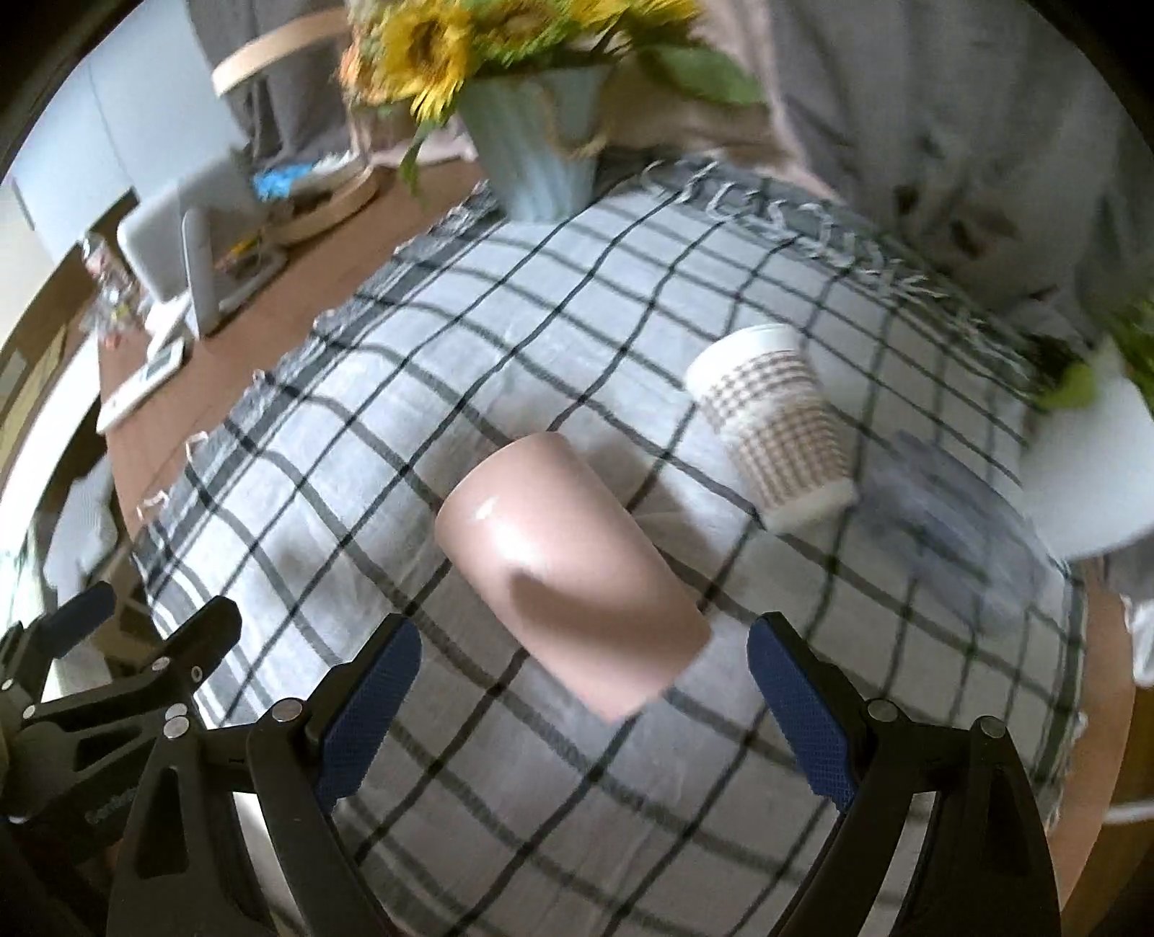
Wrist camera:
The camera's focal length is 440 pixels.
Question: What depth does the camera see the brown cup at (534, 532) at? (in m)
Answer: About 0.157 m.

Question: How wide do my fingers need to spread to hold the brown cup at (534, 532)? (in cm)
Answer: Somewhere near 6.4 cm.

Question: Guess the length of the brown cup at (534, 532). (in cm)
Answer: Roughly 10.6 cm at its longest.

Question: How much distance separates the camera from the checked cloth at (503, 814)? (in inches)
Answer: Looks like 6.4 in.

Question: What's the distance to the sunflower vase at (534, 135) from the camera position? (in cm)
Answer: Its depth is about 27.1 cm.

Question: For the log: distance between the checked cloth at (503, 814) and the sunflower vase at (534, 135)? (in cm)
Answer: My estimate is 45.3 cm.

